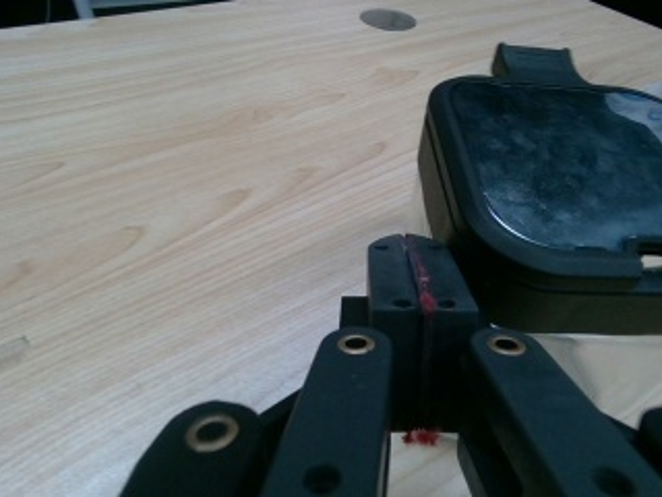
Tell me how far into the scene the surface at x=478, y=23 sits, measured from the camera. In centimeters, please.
39.4 cm
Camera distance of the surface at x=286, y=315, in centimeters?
17.1 cm
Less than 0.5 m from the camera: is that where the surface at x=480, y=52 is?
yes
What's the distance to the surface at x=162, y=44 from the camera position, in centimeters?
32.1 cm
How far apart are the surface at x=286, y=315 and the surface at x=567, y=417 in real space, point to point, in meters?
0.126 m
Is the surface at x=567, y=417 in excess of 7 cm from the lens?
no
